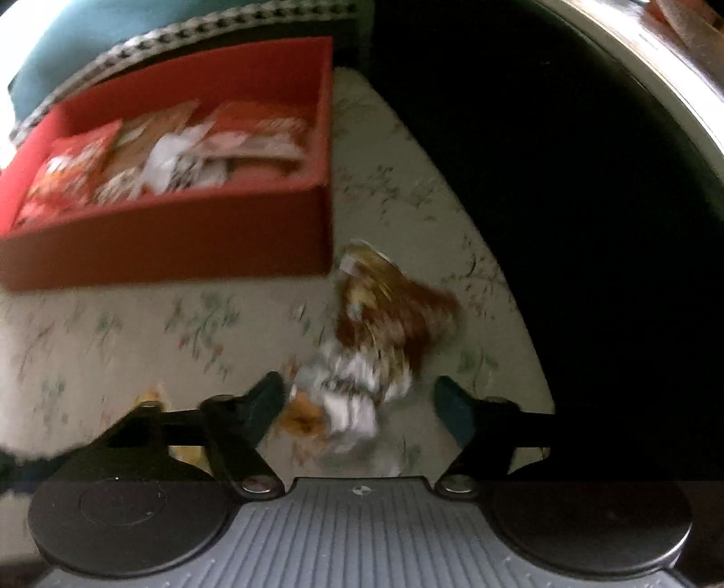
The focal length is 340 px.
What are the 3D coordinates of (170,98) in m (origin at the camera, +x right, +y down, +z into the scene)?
(-0.166, -0.181, 0.219)

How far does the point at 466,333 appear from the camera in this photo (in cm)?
17.0

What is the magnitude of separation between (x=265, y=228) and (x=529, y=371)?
0.150 meters

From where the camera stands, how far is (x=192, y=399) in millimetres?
151

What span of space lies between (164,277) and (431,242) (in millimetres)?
155

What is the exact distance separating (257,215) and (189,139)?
0.127m

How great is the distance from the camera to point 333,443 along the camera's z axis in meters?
0.140

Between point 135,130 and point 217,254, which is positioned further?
point 135,130

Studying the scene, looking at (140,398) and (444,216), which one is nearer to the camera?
(140,398)

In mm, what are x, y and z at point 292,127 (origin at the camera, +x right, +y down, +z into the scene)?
(-45, -119, 200)

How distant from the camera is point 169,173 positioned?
0.581 ft

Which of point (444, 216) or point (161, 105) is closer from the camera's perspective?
point (444, 216)

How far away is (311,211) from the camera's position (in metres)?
0.133

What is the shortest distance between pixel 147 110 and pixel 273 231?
0.225 metres

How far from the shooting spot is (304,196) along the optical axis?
12.5cm

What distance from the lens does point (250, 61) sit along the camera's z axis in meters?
0.207

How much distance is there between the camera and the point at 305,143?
0.648 ft

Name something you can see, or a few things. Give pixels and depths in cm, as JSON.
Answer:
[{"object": "red box", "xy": [181, 253], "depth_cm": 14.9}]
